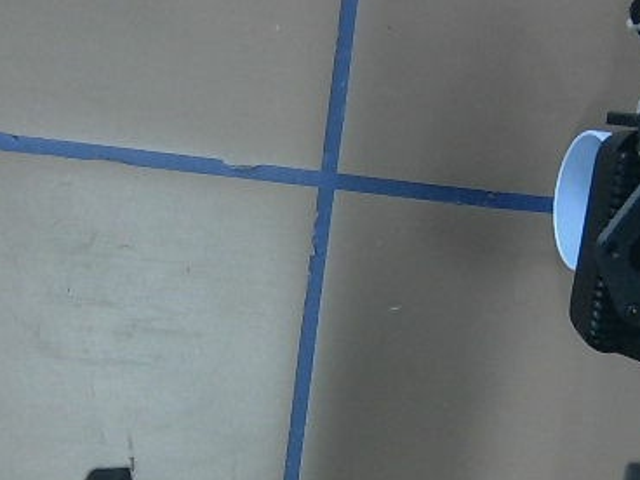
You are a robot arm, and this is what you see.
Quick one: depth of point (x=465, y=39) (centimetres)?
48.5 cm.
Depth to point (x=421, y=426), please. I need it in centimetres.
51.2 cm.
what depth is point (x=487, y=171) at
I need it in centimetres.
49.3 cm.
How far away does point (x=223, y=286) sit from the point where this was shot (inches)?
19.7 in.
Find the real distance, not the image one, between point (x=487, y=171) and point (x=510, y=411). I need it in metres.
0.152 m.
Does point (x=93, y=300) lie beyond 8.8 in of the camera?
Yes.
